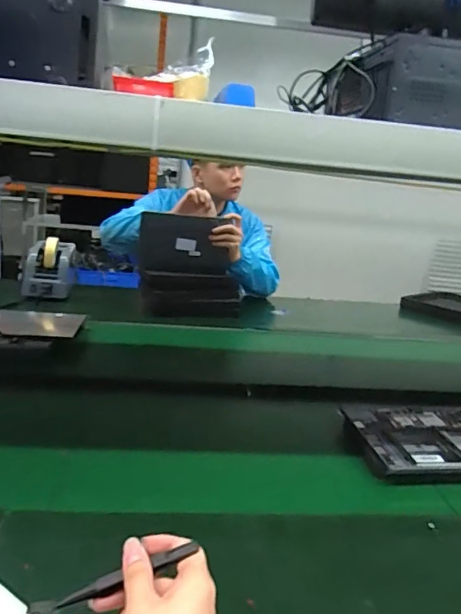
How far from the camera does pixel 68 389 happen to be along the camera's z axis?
0.851 m

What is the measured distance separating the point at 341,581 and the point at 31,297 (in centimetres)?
101.5

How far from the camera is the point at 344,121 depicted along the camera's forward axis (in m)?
0.471

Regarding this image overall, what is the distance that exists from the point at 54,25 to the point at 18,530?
0.675 meters

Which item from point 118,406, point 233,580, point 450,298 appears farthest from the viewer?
point 450,298

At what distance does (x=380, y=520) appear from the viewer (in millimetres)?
620

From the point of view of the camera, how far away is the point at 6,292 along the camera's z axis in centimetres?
130.5

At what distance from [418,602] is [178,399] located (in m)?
0.469

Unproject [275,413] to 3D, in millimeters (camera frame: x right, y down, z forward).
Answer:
(77, 181, 863)

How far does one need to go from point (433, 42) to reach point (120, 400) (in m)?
0.781

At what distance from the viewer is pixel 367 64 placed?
826 millimetres

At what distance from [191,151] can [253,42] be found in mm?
823

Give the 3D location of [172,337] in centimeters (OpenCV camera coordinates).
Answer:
(-13.6, 6.7, 114.1)

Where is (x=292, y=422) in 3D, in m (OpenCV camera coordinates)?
(0.103, 0.192, 0.844)

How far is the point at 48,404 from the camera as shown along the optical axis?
83.0cm

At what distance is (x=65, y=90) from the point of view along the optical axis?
44.1cm

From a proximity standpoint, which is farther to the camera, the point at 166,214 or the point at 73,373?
the point at 166,214

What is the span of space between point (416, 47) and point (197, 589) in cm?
77.3

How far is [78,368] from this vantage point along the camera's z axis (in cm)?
91.3

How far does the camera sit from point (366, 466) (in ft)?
2.339

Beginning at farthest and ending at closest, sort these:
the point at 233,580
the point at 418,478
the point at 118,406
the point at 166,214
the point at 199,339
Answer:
1. the point at 166,214
2. the point at 199,339
3. the point at 118,406
4. the point at 418,478
5. the point at 233,580

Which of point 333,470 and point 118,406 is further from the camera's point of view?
point 118,406

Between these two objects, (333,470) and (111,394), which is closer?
(333,470)
